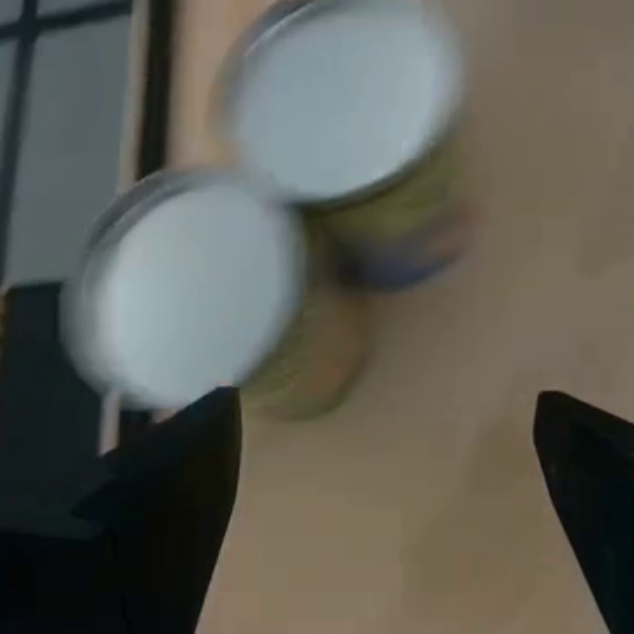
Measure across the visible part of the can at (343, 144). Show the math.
Physical size: about 6.0 cm
Opposite edges: (235, 150), (451, 140)
Size in the image = sqrt((451 - 235)^2 + (150 - 140)^2) = 216 px
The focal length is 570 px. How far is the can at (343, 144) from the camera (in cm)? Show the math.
Distance = focal length * physical size / size in the image = 570 * 6.0 / 216 = 15.8 cm
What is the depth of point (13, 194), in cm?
157.5
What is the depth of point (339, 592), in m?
0.219
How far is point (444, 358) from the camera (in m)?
0.226
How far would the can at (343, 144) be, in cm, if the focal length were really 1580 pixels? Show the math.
Distance = focal length * physical size / size in the image = 1580 * 6.0 / 216 = 43.9 cm
